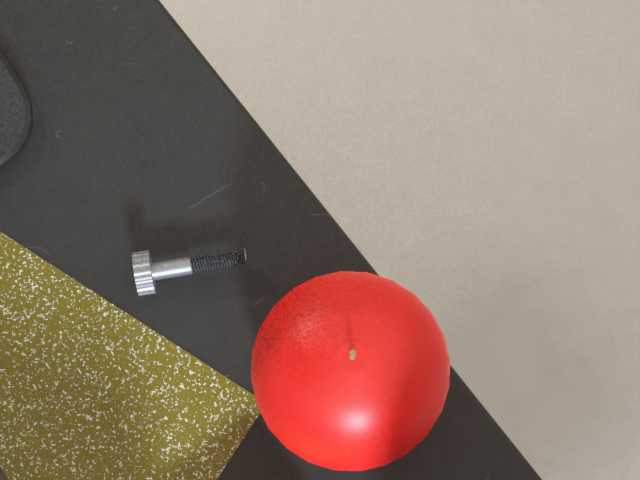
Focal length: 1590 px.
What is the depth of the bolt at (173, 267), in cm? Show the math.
True size ~ 4.9 cm
Edge pixels: (134, 274), (245, 256)
Size in pixels = sqrt((245 - 134)**2 + (274 - 256)**2) = 112 px
Depth = focal length * true size / size in pixels = 1590 * 4.9 / 112 = 69.6 cm
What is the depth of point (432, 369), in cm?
63.0
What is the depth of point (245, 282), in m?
0.701
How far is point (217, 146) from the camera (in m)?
0.715
